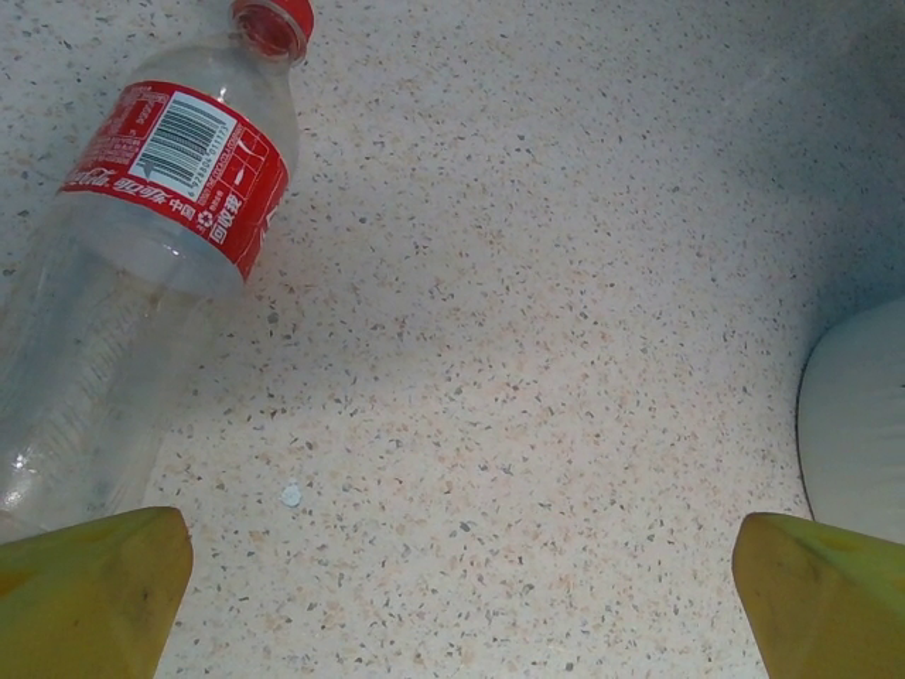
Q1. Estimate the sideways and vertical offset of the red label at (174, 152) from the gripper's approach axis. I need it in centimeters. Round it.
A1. left 9 cm; up 5 cm

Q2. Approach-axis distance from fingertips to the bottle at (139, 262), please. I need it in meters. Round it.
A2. approximately 0.09 m

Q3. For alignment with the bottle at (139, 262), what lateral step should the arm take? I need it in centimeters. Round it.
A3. left 10 cm

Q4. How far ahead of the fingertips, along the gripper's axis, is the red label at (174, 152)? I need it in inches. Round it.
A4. approximately 4 in

